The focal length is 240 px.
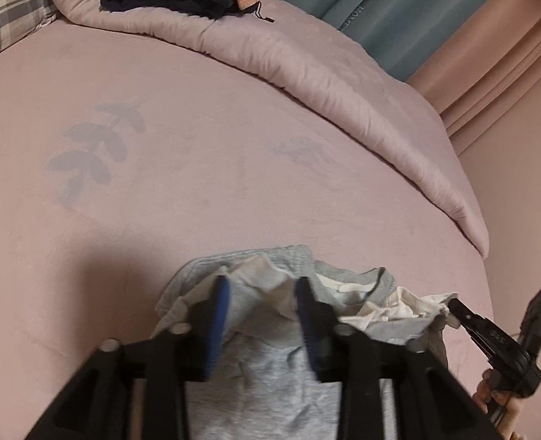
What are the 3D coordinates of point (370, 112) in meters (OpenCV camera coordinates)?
(0.202, -0.216, 0.424)

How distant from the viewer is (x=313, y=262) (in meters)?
0.252

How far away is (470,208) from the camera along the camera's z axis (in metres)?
0.579

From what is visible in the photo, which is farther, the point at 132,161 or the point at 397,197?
the point at 397,197

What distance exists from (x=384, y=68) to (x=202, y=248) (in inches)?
48.82

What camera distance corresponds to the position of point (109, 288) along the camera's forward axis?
151 mm

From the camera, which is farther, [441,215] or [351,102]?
[441,215]

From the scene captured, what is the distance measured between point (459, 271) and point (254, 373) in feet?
2.079

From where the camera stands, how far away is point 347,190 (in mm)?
364

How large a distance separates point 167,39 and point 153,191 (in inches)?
13.45

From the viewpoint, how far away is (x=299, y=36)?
20.01 inches

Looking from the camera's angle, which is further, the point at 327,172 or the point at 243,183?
the point at 327,172

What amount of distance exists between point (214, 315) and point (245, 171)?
0.706 feet

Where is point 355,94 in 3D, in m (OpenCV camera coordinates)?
(0.172, -0.252, 0.419)

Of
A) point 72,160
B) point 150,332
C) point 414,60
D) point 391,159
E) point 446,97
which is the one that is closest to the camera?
point 150,332

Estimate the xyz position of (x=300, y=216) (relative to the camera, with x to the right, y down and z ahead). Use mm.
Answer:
(36, -5, 287)

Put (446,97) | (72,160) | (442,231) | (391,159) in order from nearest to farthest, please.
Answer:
1. (72,160)
2. (391,159)
3. (442,231)
4. (446,97)

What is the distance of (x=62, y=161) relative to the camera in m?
0.167

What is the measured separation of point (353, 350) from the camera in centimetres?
6.3

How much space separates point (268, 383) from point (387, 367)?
12.2 cm

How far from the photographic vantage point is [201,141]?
0.871ft

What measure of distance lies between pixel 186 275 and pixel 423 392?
0.589 ft

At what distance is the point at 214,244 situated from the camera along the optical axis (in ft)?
0.705
